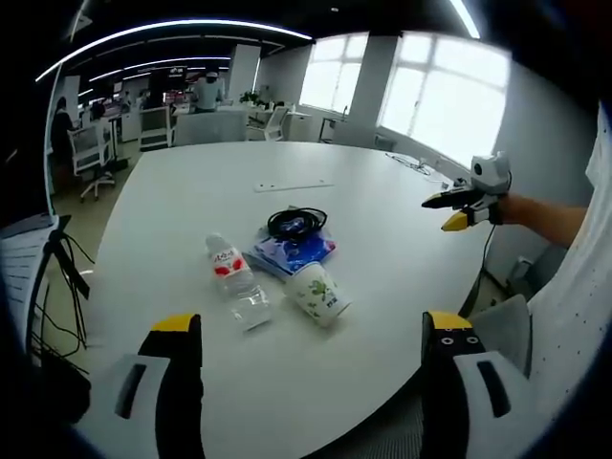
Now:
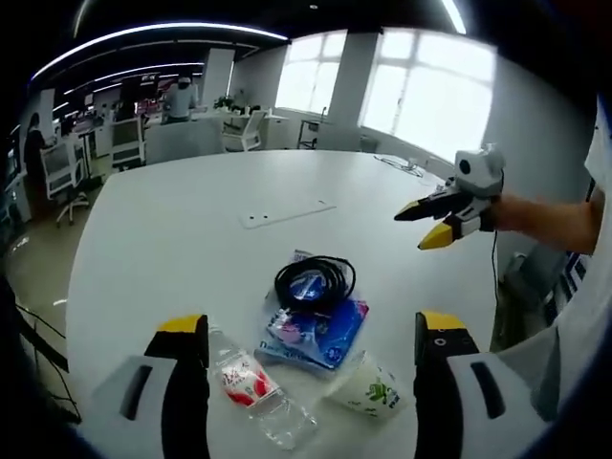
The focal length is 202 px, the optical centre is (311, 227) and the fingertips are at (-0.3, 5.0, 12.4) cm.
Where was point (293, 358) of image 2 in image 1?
[268, 263]
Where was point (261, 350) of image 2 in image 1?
[247, 253]
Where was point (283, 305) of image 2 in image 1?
[271, 235]
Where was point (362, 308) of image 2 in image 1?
[330, 245]
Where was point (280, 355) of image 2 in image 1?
[259, 258]
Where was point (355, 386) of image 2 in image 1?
[302, 281]
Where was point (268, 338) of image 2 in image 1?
[254, 251]
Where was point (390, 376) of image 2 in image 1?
[334, 284]
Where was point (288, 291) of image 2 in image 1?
[277, 228]
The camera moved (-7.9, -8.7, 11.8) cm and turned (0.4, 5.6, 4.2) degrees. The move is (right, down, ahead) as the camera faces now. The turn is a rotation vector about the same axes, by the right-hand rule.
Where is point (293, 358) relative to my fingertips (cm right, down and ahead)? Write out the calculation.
In image 1: (268, 263)
Lens distortion: too large to triangulate
Estimated depth ≈ 20.5 cm
Right of the camera ≈ -2.2 cm
Down from the camera ≈ 15.7 cm
Offset = (right, down, depth) − fingertips = (-2.2, 15.7, 20.5) − (-0.3, 5.0, 12.4) = (-1.9, 10.7, 8.1) cm
Between the fingers? no
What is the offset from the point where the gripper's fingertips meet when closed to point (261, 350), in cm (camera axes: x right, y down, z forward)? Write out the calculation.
In image 1: (247, 253)
Lens distortion: too large to triangulate
Estimated depth ≈ 19.9 cm
Right of the camera ≈ -5.8 cm
Down from the camera ≈ 14.4 cm
Offset = (right, down, depth) − fingertips = (-5.8, 14.4, 19.9) − (-0.3, 5.0, 12.4) = (-5.5, 9.4, 7.5) cm
Between the fingers? no
